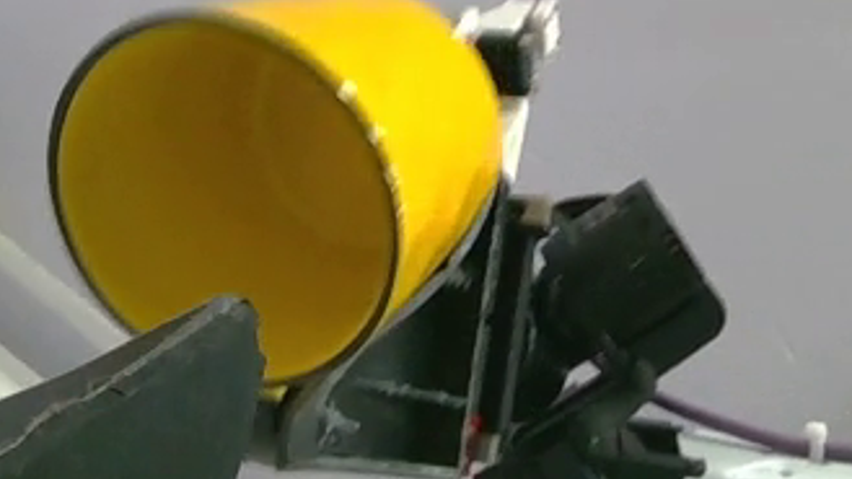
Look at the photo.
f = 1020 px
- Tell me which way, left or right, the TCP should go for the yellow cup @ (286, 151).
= left
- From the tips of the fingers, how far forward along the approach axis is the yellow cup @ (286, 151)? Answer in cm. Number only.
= 11
